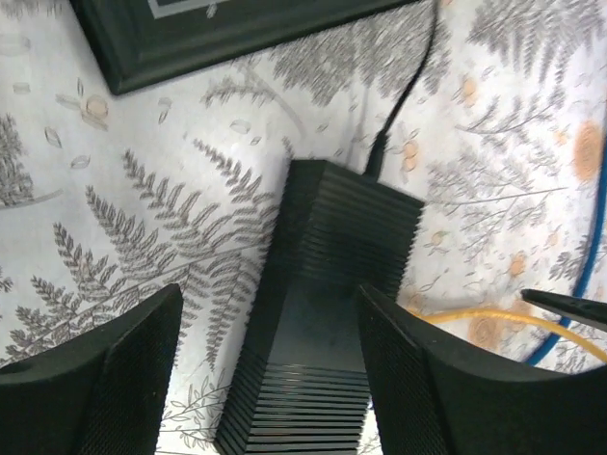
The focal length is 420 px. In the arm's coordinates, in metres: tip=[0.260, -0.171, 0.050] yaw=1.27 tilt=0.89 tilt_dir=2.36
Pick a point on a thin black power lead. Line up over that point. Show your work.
Thin black power lead: pixel (381, 140)
Spot straight below the gripper: (224, 267)
Gap right in the picture: about 0.076 m
Gap up in the picture: about 0.059 m
Picture right, in the arm's axes = (cos(yaw), sin(yaw)) = (cos(1.27), sin(1.27)) = (0.296, 0.955)
Picture up, in the arm's axes = (-sin(yaw), cos(yaw)) = (-0.955, 0.296)
Move = gap right * picture right + gap up * picture up = 0.076 * (0.296, 0.955) + 0.059 * (-0.955, 0.296) = (-0.034, 0.090) m
Target = tip + move = (0.260, -0.171) + (-0.034, 0.090) = (0.226, -0.081) m
Length of the move = sqrt((-0.034)^2 + 0.090^2) = 0.096 m
Lined up already (within 0.02 m)? 0.096 >= 0.02, so no
